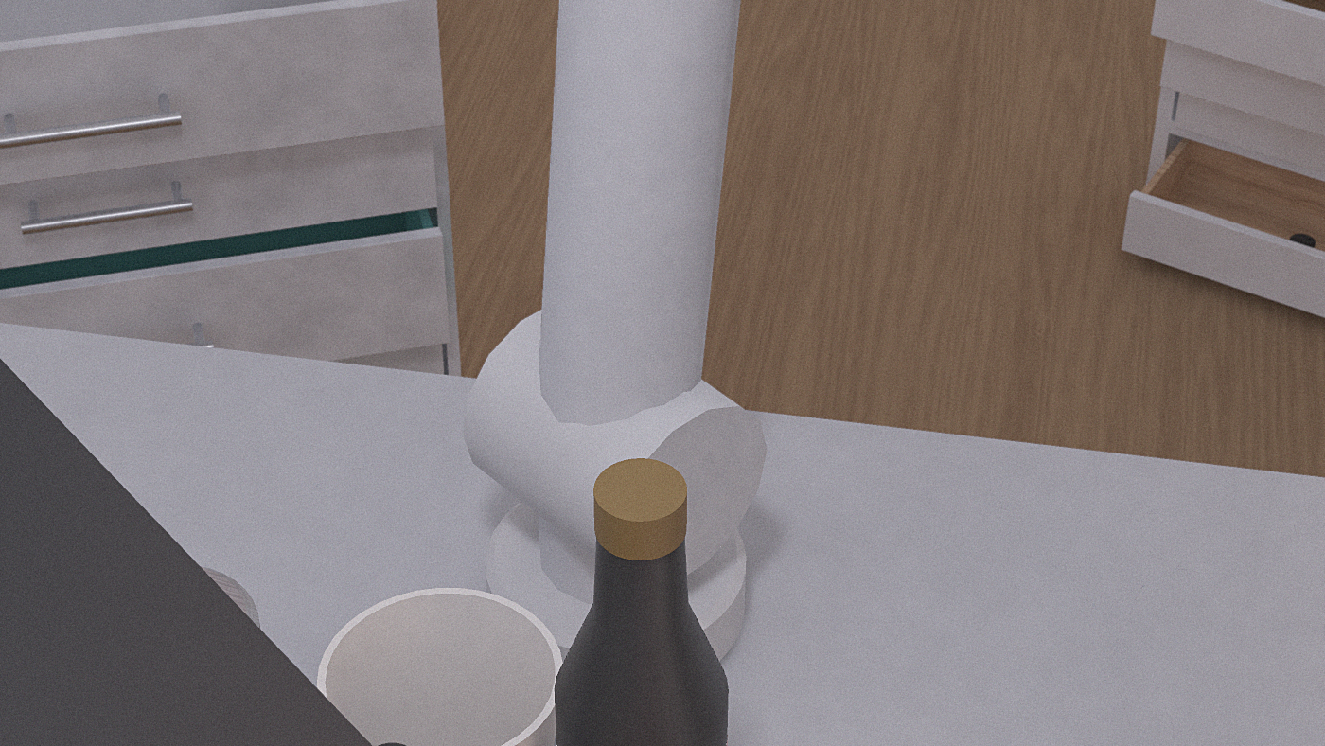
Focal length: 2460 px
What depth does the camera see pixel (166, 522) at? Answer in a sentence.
I'd say 111.2 centimeters.
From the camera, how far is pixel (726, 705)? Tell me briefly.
84.1 centimeters, roughly.
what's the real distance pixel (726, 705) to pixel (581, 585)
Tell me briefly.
Best guess: 18.8 centimeters.
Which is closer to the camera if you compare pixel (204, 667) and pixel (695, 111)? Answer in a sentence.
It's pixel (204, 667).
